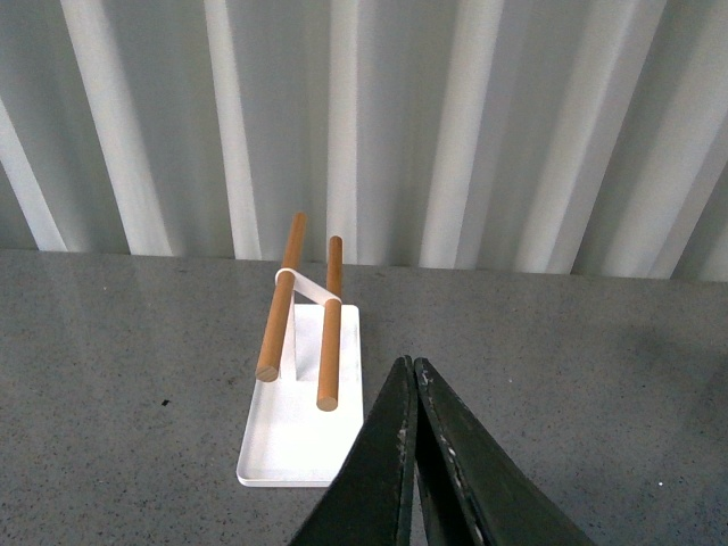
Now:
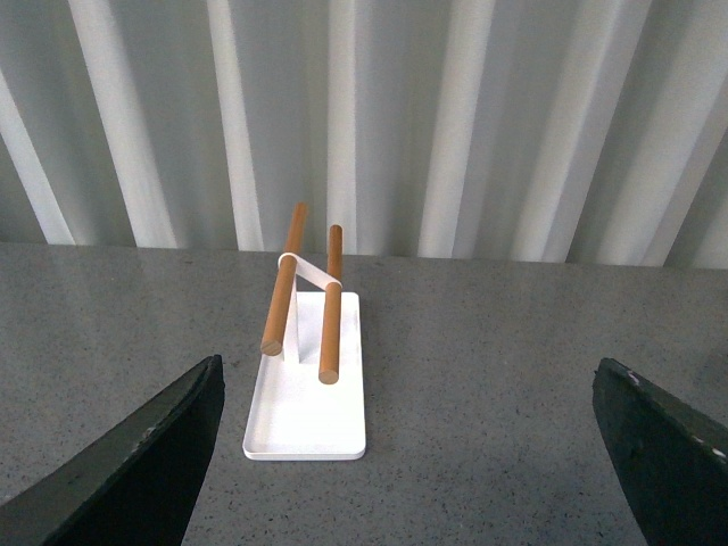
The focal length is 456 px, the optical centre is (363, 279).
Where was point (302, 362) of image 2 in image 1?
[299, 379]
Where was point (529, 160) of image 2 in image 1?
[535, 170]
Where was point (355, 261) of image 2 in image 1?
[355, 271]
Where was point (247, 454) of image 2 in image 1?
[241, 480]
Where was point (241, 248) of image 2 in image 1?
[238, 257]
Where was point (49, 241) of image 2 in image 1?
[40, 248]
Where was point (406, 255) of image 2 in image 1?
[408, 265]
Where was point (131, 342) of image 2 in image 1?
[122, 357]
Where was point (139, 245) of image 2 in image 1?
[133, 252]
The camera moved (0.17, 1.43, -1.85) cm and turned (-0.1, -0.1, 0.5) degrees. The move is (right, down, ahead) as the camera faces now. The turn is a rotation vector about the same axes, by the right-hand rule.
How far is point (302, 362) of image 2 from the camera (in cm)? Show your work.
Same point in image 1: (299, 379)
Lens distortion: small
Without the rotation = (299, 379) rotated by (0.1, 0.1, -0.5) degrees = (301, 379)
Shift in y = 379 − 362 = 17 px
Pixels from centre = 379 − 279 = 100 px
Depth = (focal length × move down − pixels from centre × move ahead) ÷ shift = (456 × 1.43 − 100 × (-1.85)) ÷ 17 = (652.08 − (-185)) ÷ 17 = 837.08 ÷ 17 = 49.2 cm
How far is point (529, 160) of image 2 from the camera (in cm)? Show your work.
Same point in image 1: (535, 170)
Lens distortion: small
Without the rotation = (535, 170) rotated by (0.1, 0.1, -0.5) degrees = (535, 168)
Shift in y = 168 − 160 = 8 px, too small to triangulate
Depth ≈ 66.7 cm
